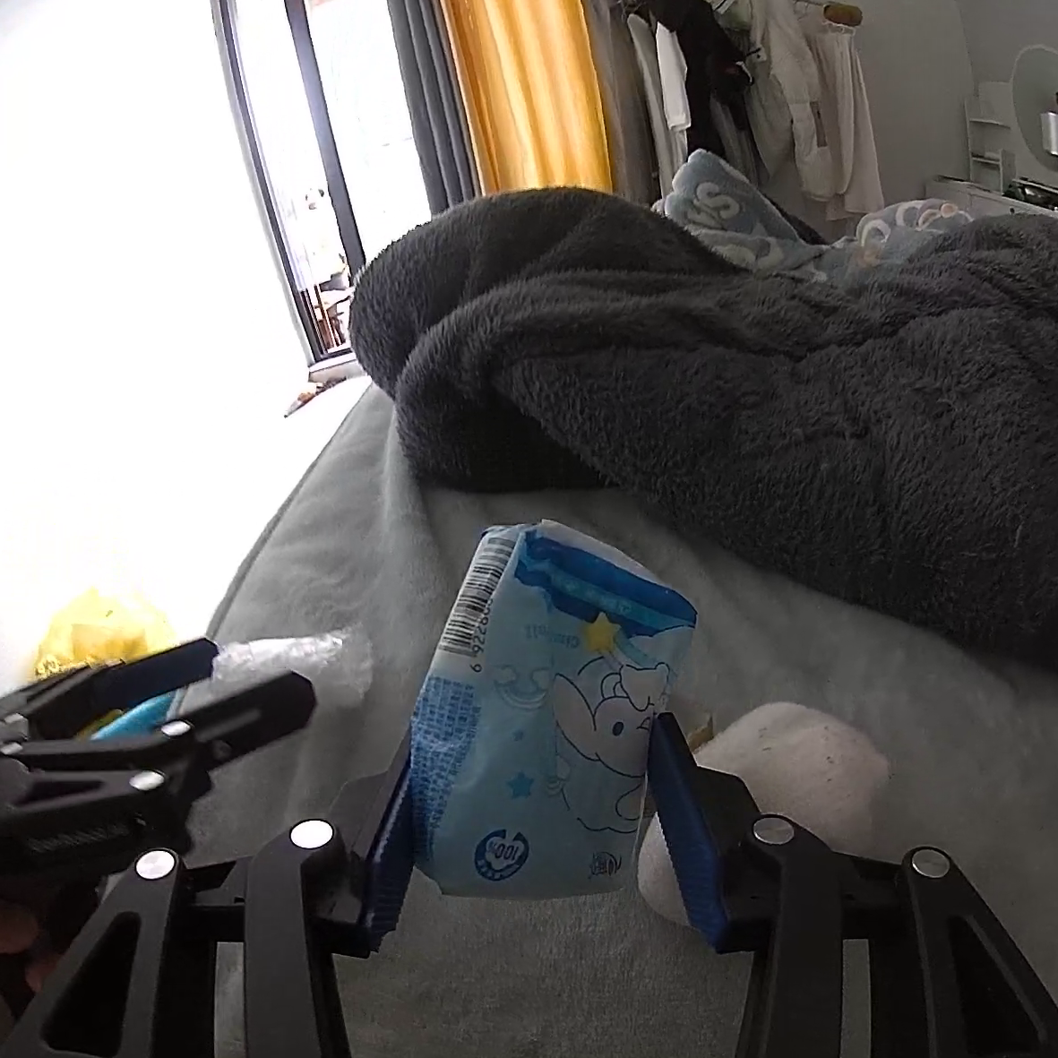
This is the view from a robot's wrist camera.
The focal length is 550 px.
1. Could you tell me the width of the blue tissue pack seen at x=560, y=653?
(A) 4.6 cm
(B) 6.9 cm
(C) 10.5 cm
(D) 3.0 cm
A
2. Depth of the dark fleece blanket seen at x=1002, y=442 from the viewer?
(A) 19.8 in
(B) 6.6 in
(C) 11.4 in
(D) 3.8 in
B
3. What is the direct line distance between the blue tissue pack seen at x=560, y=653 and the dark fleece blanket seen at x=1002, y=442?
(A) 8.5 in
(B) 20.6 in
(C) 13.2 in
A
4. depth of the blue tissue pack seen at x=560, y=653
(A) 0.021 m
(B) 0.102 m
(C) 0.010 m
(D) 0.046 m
B
